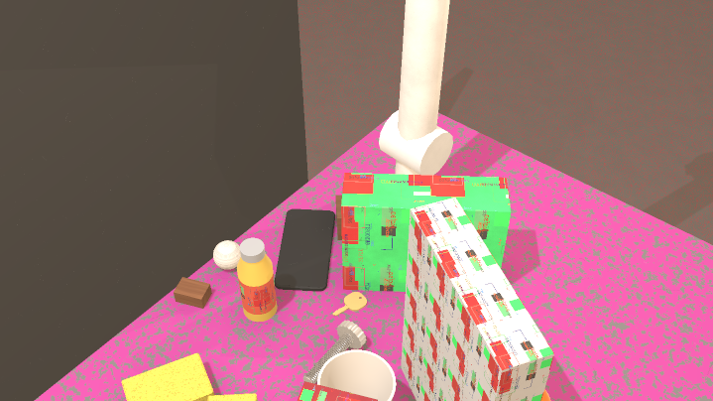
Input: At what distance from the camera does the block near (192, 292) appear? (Unit: m) Round it. Digits only.
Output: 1.08
Input: Can you measure the key near (352, 303) to the block near (192, 292)? (Unit: m) Round it. Digits only.
Output: 0.21
Input: Camera-wise, the surface at (680, 203) or the bolt near (345, 340), which is closer?
Output: bolt near (345, 340)
Input: quick check: the surface at (156, 290) or the ball near (227, 254) closer to cam?
Output: ball near (227, 254)
Input: How far does the camera sit from the key near (352, 303)? (Unit: m) Round it. Digits only.
Output: 1.09
Input: Compared with the surface at (461, 371), is the surface at (71, 121) closer to the camera? Write 1 for yes and 0 for no.
Output: 0
